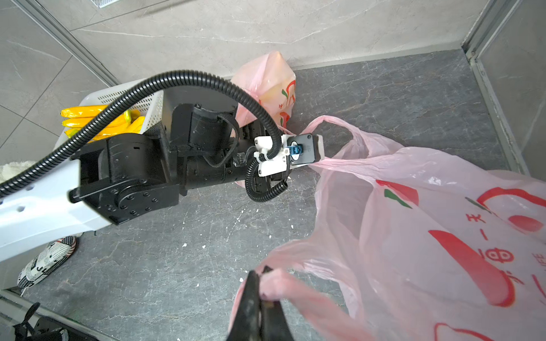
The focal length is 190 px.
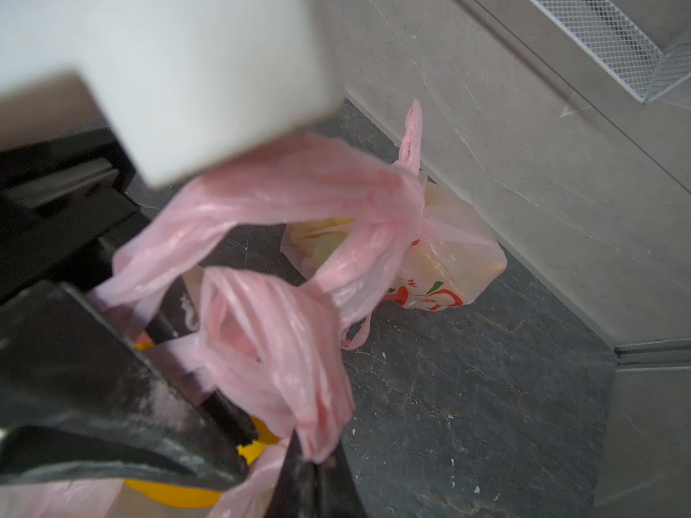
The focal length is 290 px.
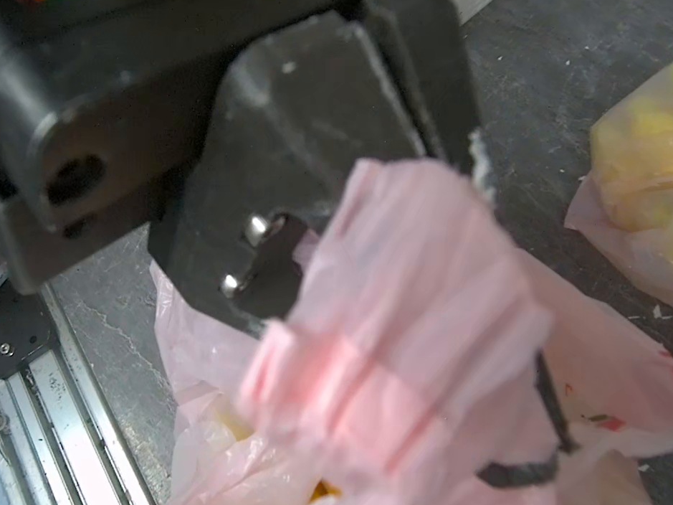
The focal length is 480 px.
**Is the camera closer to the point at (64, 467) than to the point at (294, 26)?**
No

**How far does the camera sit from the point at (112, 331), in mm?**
Along the camera's viewing axis, the point at (112, 331) is 374 millimeters out.

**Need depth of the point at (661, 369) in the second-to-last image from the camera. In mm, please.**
From where the picture was taken, the point at (661, 369) in the second-to-last image is about 588 millimeters away.

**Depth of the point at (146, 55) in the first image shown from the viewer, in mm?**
The point at (146, 55) in the first image shown has a depth from the camera of 670 millimeters.

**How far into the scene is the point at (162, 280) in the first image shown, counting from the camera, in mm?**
The depth of the point at (162, 280) in the first image shown is 428 millimeters.

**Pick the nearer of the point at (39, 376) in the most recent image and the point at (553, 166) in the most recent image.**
Of the point at (39, 376) in the most recent image and the point at (553, 166) in the most recent image, nearest the camera position is the point at (39, 376) in the most recent image.

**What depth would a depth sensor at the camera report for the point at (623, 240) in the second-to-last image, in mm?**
The range from the camera to the point at (623, 240) in the second-to-last image is 512 millimeters.

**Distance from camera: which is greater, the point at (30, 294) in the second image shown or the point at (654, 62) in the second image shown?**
Between the point at (30, 294) in the second image shown and the point at (654, 62) in the second image shown, the object deeper in the scene is the point at (654, 62) in the second image shown.

